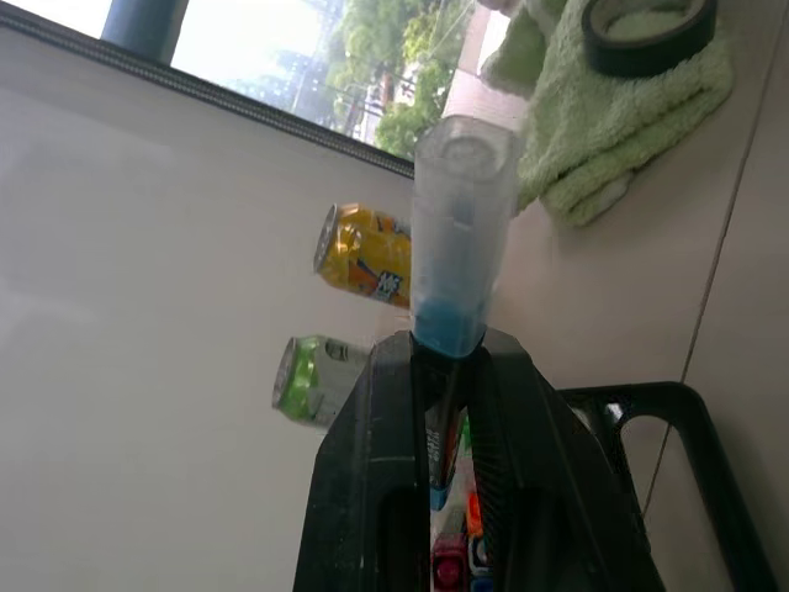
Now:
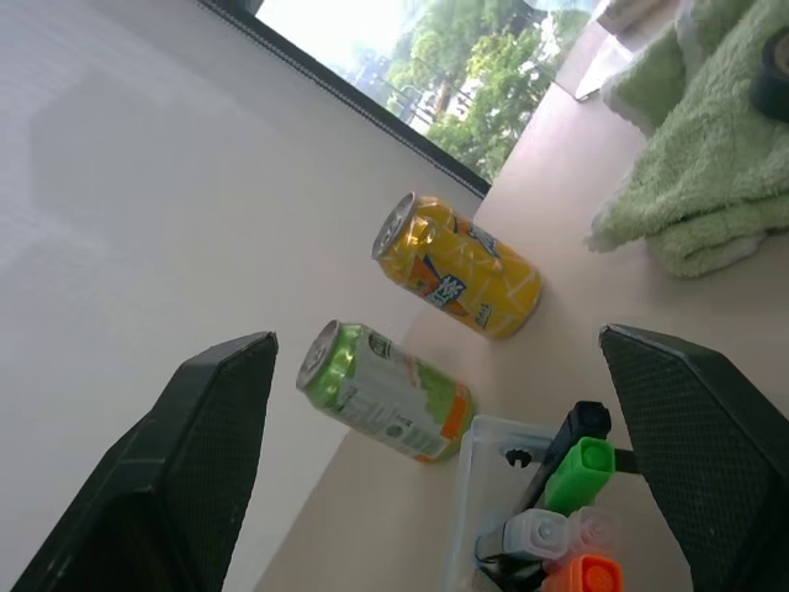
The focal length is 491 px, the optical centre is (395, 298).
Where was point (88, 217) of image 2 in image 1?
[68, 288]
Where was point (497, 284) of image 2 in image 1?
hidden
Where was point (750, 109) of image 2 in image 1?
[588, 69]
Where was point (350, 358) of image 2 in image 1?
[312, 368]
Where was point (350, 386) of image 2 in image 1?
[317, 394]
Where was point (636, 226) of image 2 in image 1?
[525, 191]
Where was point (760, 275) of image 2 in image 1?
[629, 216]
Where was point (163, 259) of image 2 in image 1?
[147, 310]
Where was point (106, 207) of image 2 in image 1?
[83, 275]
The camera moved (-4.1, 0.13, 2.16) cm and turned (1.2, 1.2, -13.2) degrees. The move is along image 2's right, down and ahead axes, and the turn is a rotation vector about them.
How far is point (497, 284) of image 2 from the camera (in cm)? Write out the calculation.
Same point in image 1: hidden, so can't triangulate
Depth by eye ≈ 31.1 cm
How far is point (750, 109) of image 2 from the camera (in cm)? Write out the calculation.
Same point in image 1: (588, 69)
Lens distortion: small
With the camera's turn undone = (588, 69) rotated by (-1.2, -1.2, 13.2) degrees = (620, 131)
Disparity in x = 620 - 750 = -130 px
Pixels from centre = 620 - 395 = 225 px
Depth = (focal length · move right - pixels from centre · move ahead) / disparity = (491 · (-4.1) - 225 · 2.16) / (-130) = (-2013.1 - 486) / (-130) = -2499.1 / (-130) = 19.2 cm
